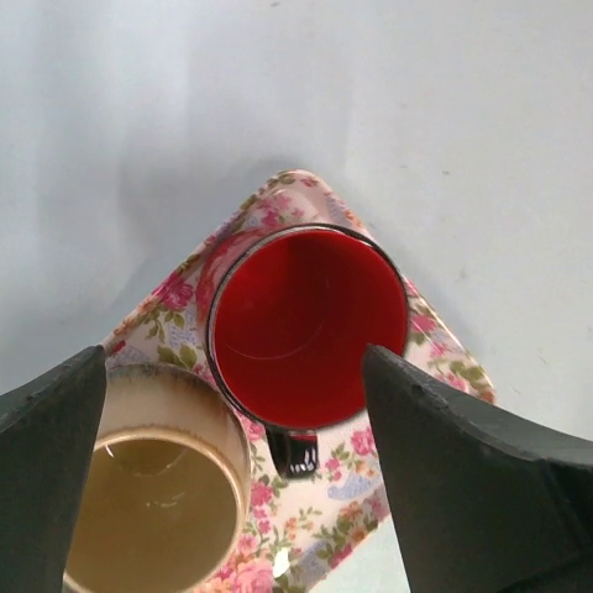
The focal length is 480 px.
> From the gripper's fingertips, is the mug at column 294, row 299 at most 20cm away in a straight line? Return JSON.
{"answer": true}
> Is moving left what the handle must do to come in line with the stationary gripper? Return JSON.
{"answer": true}
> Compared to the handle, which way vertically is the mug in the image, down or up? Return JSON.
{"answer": "up"}
